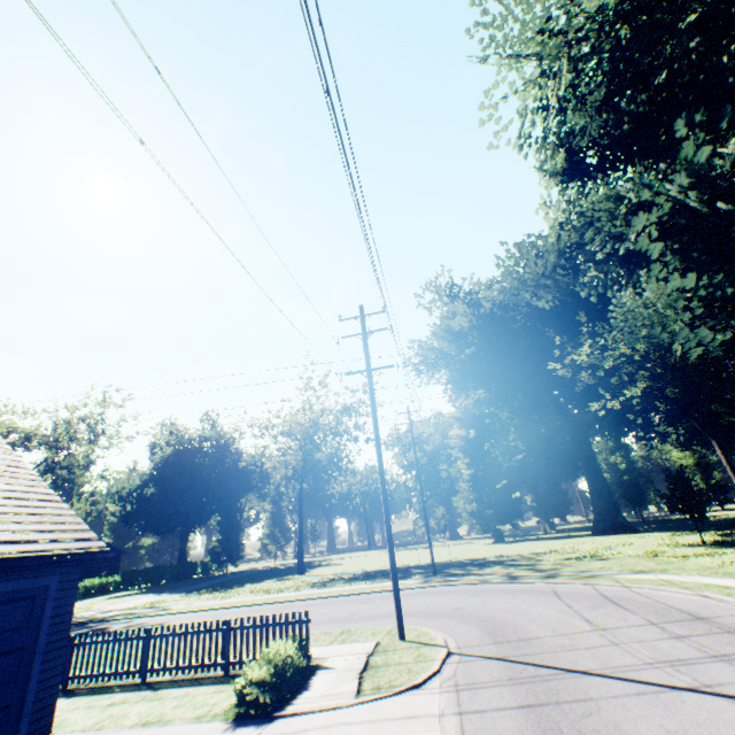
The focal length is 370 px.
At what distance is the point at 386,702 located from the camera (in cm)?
718

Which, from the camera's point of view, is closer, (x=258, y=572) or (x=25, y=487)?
(x=25, y=487)

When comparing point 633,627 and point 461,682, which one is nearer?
point 461,682

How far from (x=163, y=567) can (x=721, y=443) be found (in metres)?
83.8

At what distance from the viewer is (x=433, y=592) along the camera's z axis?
18953 mm

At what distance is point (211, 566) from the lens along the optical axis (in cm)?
6406

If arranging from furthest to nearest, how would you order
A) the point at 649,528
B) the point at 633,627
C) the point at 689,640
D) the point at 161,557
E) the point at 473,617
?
the point at 161,557
the point at 649,528
the point at 473,617
the point at 633,627
the point at 689,640

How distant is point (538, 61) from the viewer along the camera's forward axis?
55.9 feet

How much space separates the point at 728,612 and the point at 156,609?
2965cm

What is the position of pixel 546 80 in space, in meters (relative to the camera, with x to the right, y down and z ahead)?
(8.56, -13.73, 17.61)

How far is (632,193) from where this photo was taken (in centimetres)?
1608

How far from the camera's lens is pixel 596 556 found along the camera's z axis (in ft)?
80.5

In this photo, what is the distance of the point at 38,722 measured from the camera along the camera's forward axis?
7.60m

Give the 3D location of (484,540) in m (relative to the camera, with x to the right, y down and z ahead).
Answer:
(19.76, 29.31, 62.31)

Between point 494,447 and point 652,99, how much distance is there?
4602cm

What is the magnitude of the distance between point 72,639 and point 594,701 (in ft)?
45.7

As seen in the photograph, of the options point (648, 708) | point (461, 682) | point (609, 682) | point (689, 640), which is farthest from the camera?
point (689, 640)

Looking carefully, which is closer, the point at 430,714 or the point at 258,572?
the point at 430,714

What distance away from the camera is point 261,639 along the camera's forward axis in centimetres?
1043

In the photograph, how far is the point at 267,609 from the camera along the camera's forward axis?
19969 millimetres

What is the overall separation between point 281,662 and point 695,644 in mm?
9450

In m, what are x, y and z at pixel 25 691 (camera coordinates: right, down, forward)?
(-6.99, 6.63, 7.52)

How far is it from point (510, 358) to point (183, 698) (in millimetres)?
39453
